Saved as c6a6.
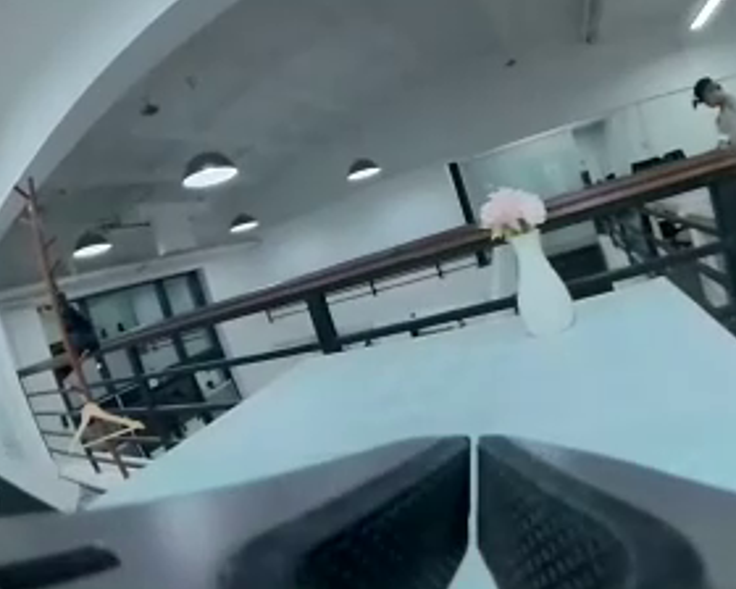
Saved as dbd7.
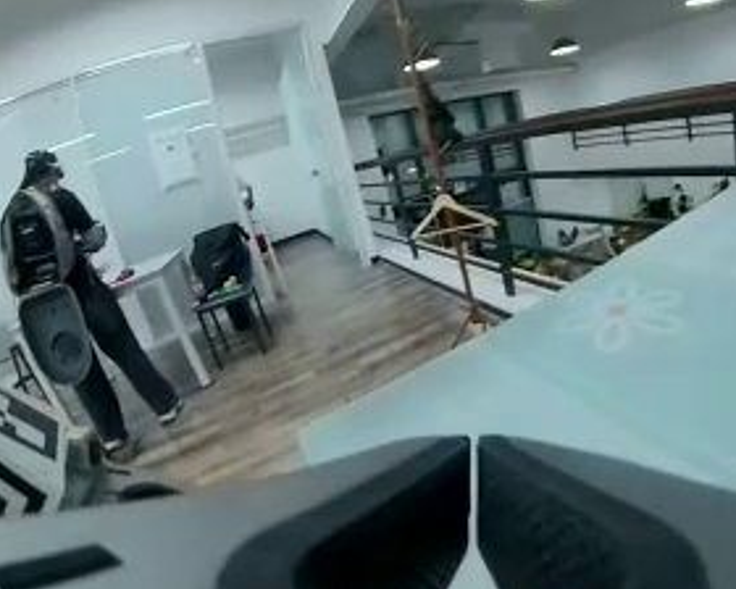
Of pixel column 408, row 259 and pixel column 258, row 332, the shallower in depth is pixel column 258, row 332.
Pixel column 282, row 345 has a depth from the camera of 2733 millimeters.
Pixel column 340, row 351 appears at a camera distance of 2392 millimeters.
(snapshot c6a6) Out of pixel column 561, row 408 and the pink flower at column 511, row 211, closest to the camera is pixel column 561, row 408.
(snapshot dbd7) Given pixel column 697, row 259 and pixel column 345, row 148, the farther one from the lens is pixel column 345, row 148.
